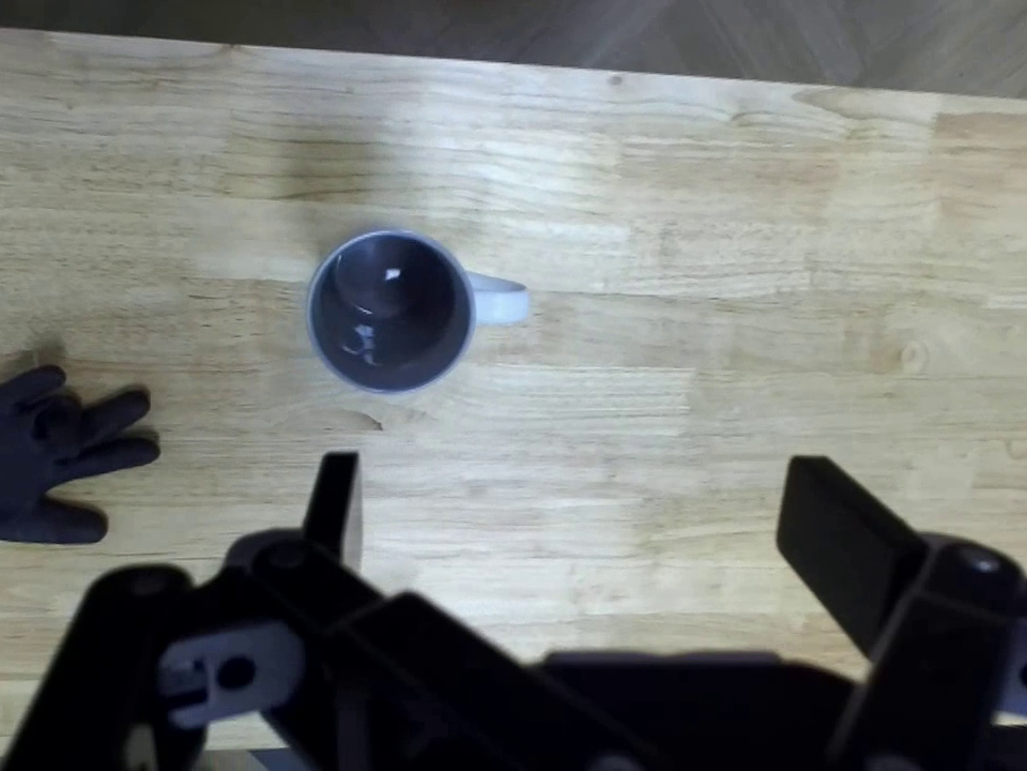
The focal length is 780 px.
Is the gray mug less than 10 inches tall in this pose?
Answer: Yes
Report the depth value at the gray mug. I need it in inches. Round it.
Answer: Approx. 20 inches
